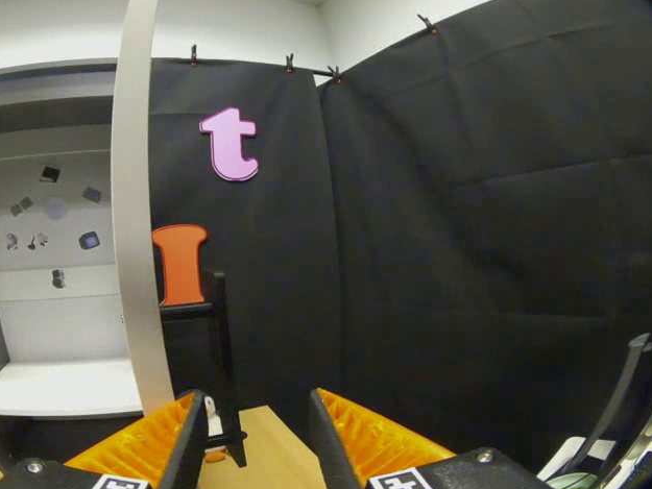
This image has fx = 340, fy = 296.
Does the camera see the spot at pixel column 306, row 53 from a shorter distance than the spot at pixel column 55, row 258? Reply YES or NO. NO
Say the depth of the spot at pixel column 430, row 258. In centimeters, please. About 99.0 cm
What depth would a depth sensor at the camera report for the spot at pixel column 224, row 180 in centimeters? About 103.2 cm
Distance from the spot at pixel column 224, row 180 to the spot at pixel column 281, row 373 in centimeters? About 78.3 cm
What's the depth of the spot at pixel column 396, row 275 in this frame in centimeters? About 108.3 cm
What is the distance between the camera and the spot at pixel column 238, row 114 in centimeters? About 104.9 cm
